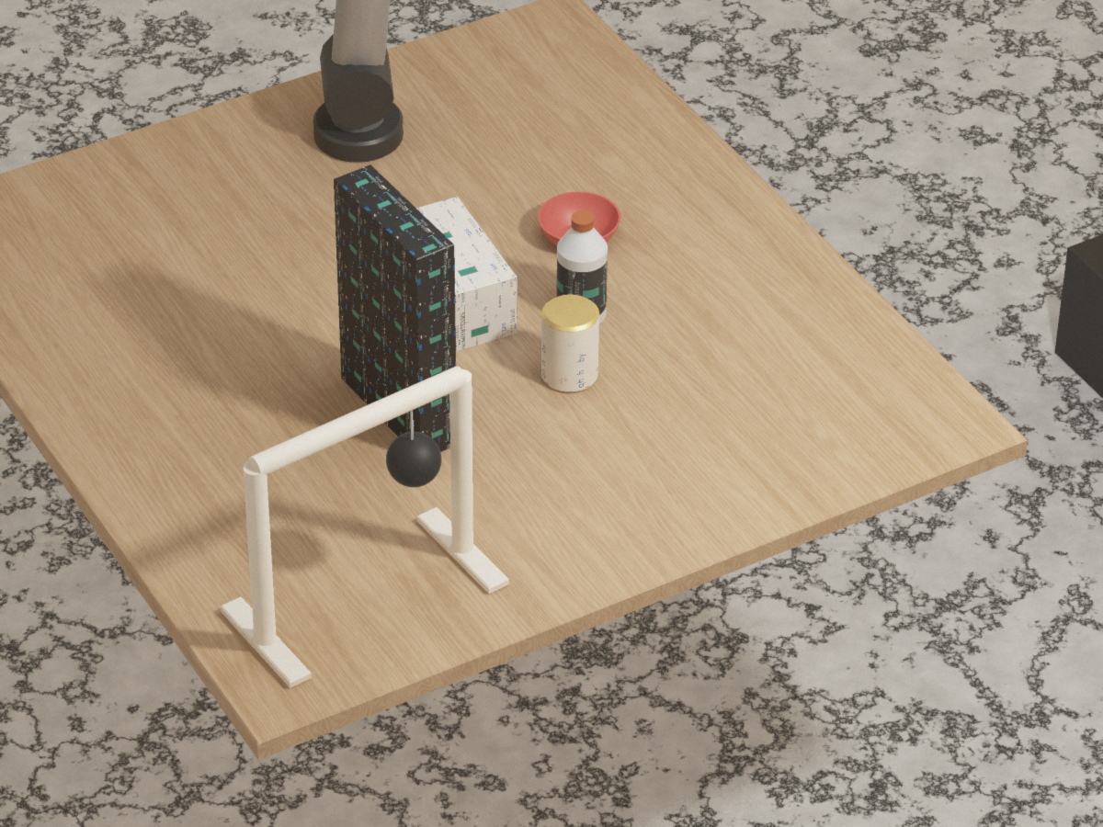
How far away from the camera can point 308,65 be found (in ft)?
23.017

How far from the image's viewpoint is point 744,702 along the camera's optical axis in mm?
5760

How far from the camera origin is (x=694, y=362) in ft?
16.153

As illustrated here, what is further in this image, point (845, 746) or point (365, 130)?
point (845, 746)

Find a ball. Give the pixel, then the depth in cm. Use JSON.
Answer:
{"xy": [414, 459], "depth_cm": 445.6}

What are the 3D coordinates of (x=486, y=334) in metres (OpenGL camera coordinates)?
(-0.085, 0.105, -4.941)

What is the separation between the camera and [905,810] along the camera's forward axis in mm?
5591

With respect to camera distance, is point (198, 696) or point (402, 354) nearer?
point (402, 354)

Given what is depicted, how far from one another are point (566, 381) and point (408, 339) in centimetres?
28.0

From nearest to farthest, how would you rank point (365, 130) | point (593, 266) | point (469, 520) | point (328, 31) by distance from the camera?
1. point (469, 520)
2. point (593, 266)
3. point (365, 130)
4. point (328, 31)

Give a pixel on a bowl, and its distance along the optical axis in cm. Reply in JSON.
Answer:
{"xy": [573, 202], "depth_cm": 513.6}

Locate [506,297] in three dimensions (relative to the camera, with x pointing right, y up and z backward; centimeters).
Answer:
(-6.0, 15.2, -491.6)

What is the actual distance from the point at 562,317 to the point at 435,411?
0.218m

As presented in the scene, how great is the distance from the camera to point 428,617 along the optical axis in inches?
179.42

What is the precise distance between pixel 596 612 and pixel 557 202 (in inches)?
30.31

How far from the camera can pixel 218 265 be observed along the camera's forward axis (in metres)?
5.071

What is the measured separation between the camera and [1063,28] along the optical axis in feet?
23.366

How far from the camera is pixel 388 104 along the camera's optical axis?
5196mm

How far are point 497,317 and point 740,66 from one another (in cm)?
219.7
